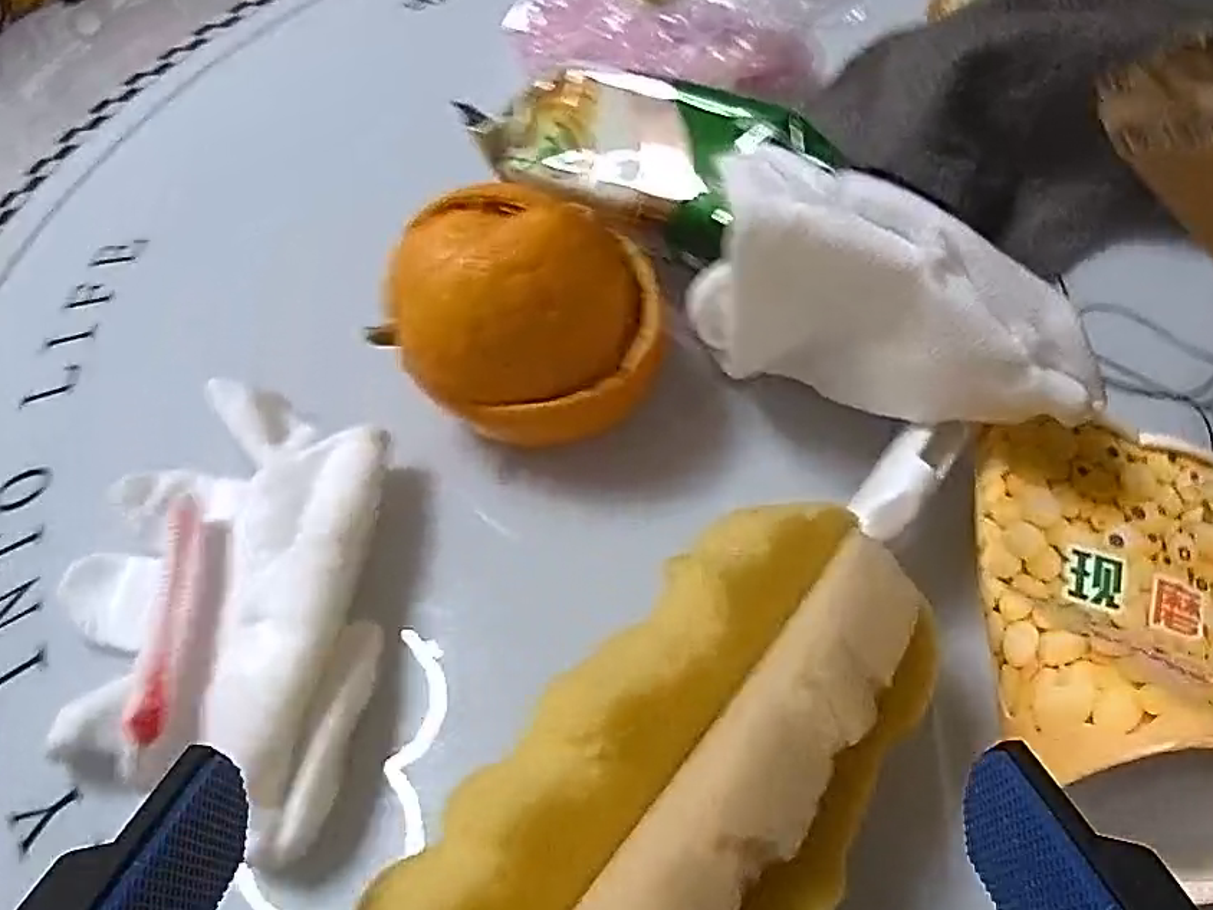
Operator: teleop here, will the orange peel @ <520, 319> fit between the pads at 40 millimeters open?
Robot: no
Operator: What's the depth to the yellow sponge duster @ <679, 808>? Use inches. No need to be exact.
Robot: 4 inches
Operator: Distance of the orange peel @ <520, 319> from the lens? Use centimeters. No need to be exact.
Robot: 17 centimeters
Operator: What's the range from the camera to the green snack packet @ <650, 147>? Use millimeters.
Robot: 186 millimeters
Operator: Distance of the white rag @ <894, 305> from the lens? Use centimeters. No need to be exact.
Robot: 14 centimeters
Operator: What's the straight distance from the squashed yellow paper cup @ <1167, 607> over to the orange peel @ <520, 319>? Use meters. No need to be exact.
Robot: 0.14 meters
